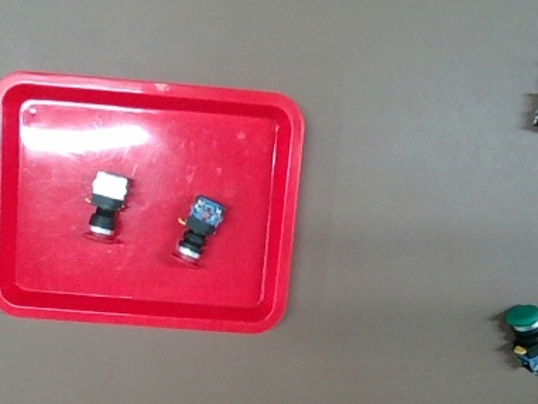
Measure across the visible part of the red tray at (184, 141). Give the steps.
True size ≈ 26.4 cm
Opposite edges: (132, 324), (149, 82)
Size in the image = √((149 − 132)² + (324 − 82)²) = 243 px
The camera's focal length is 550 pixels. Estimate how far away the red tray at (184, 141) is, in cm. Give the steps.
Depth = focal length × true size ÷ size in the image = 550 × 26.4 ÷ 243 = 59.8 cm
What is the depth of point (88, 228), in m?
0.626
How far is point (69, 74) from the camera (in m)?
0.596
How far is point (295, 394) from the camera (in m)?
0.669
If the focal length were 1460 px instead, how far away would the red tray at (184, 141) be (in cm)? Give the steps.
Depth = focal length × true size ÷ size in the image = 1460 × 26.4 ÷ 243 = 158.6 cm
